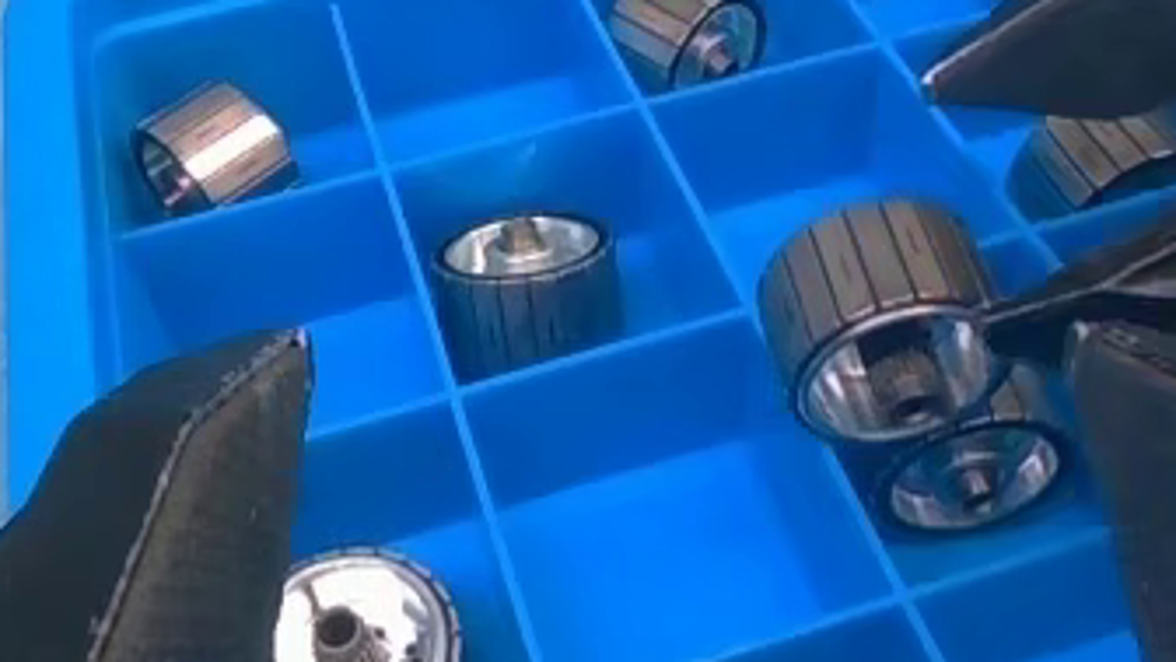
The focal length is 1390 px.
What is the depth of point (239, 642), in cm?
8.5
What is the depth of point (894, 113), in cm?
27.4
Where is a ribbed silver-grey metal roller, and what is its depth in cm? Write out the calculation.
Position in the image: (873, 295)
Endpoints: (843, 208), (916, 428)
Span in pixels = sqrt((916 - 843)**2 + (428 - 208)**2) = 232 px
Actual span ~ 3.5 cm
Distance from the camera = focal length * actual span / span in pixels = 1390 * 3.5 / 232 = 21.0 cm
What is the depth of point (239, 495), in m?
0.087
